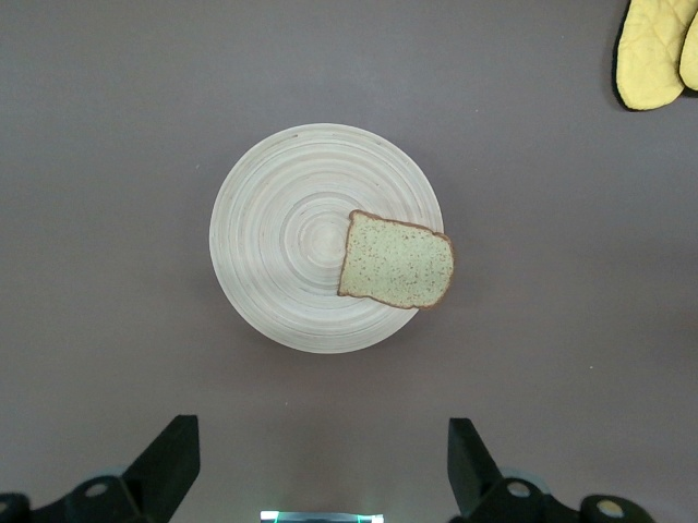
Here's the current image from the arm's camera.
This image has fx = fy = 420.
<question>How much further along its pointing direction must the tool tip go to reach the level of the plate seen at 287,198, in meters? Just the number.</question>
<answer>0.401</answer>
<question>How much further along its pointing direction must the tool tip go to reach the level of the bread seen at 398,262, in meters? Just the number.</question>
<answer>0.383</answer>
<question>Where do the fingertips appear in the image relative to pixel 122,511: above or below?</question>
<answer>above</answer>
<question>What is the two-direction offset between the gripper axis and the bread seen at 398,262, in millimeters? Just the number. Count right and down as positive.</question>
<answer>+69, -34</answer>
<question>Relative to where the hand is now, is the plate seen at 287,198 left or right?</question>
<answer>left</answer>
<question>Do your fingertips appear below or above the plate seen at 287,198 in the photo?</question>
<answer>below</answer>
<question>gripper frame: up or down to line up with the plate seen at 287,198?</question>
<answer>up</answer>
